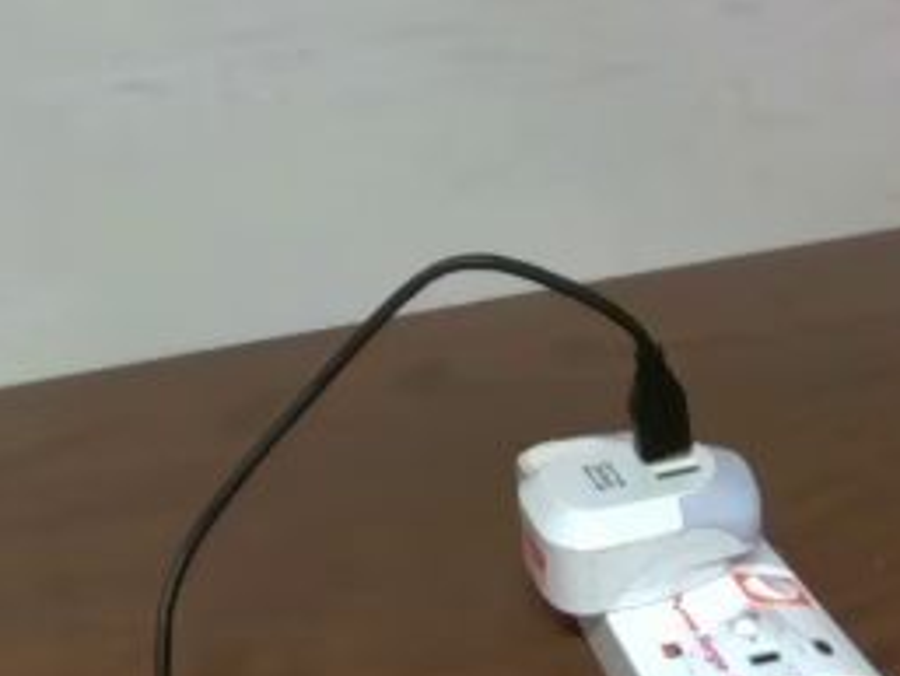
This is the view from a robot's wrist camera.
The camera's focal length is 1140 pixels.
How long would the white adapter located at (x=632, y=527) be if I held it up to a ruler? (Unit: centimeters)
7.0

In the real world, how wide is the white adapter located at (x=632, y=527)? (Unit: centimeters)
4.8

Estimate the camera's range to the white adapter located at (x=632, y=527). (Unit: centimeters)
32.9

